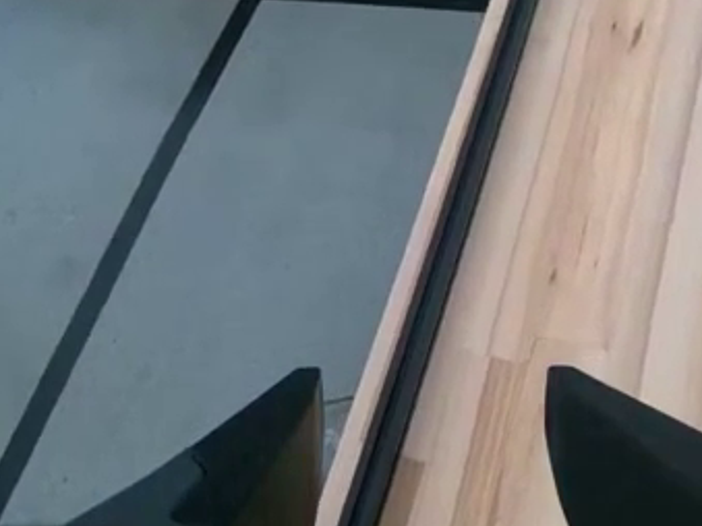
The segment joining the table at pixel [423, 322] and the spot at pixel [508, 34] has a length of 259 millimetres.
The vector from the spot at pixel [694, 210] to the spot at pixel [398, 164] has a length of 1157 millimetres.
In camera coordinates, the spot at pixel [564, 150] has a depth of 489 millimetres.
